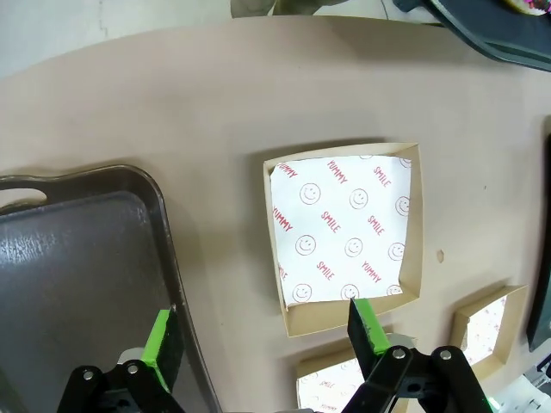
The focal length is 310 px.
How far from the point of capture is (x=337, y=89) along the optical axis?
0.249m

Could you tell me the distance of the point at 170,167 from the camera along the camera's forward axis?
233 mm

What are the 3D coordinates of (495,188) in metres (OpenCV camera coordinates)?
(0.275, -0.029, 0.311)

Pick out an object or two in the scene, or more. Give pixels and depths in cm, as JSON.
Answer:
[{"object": "empty box", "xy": [343, 231], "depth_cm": 27.1}, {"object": "brown tray", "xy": [77, 257], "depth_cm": 22.5}]

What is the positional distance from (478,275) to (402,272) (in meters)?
0.144

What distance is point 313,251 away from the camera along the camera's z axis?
26.8cm

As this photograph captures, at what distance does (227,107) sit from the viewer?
234mm

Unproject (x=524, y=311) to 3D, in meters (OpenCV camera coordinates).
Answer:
(0.426, 0.164, 0.378)

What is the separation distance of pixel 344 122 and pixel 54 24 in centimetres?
28.3

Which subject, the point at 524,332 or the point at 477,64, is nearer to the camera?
the point at 477,64

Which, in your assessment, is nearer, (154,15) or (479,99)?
(154,15)

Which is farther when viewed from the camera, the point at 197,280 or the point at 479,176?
the point at 479,176

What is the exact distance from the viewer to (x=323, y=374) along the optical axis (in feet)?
0.936

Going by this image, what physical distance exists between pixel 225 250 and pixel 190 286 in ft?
0.143

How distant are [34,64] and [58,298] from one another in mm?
206

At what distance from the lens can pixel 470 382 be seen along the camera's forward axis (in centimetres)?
7.5

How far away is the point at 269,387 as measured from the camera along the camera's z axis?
29.0 centimetres

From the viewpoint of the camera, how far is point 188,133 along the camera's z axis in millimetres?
231
